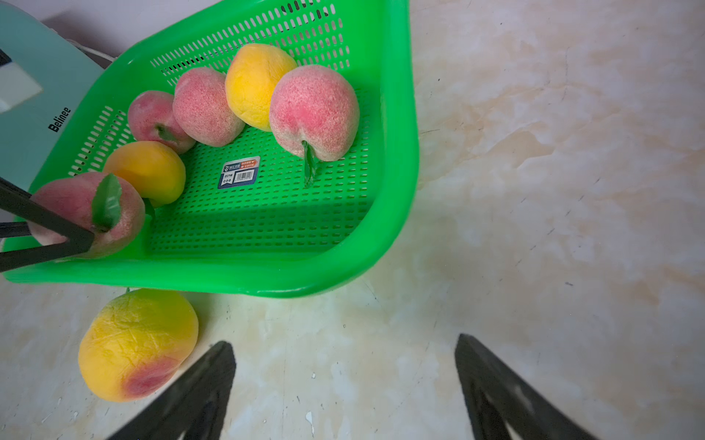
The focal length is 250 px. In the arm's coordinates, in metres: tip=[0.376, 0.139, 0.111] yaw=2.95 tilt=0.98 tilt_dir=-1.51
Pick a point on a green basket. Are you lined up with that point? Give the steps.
Green basket: at (275, 239)
Going straight down, the gripper lands at: (392, 352)
Gap right in the picture ≈ -0.106 m
Gap up in the picture ≈ 0.091 m
Picture right, in the arm's axes = (cos(yaw), sin(yaw)) = (cos(2.95), sin(2.95)) = (-0.982, 0.190)
Picture up, in the arm's axes = (-sin(yaw), cos(yaw)) = (-0.190, -0.982)
Move = gap right * picture right + gap up * picture up = -0.106 * (-0.982, 0.190) + 0.091 * (-0.190, -0.982) = (0.087, -0.110) m
Goal = tip + move = (0.376, 0.139) + (0.087, -0.110) = (0.463, 0.029) m
Length of the move = sqrt(0.087^2 + (-0.110)^2) = 0.140 m
Lined up (within 0.02 m)? 0.140 >= 0.02, so no
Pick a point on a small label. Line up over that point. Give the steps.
Small label: at (238, 173)
Going straight down, the gripper lands at: (392, 352)
Gap right in the picture ≈ -0.165 m
Gap up in the picture ≈ 0.174 m
Picture right, in the arm's axes = (cos(yaw), sin(yaw)) = (cos(2.95), sin(2.95)) = (-0.982, 0.190)
Picture up, in the arm's axes = (-sin(yaw), cos(yaw)) = (-0.190, -0.982)
Move = gap right * picture right + gap up * picture up = -0.165 * (-0.982, 0.190) + 0.174 * (-0.190, -0.982) = (0.129, -0.202) m
Goal = tip + move = (0.376, 0.139) + (0.129, -0.202) = (0.505, -0.063) m
Length of the move = sqrt(0.129^2 + (-0.202)^2) = 0.240 m
Already lined up (within 0.02 m)? 0.240 >= 0.02, so no
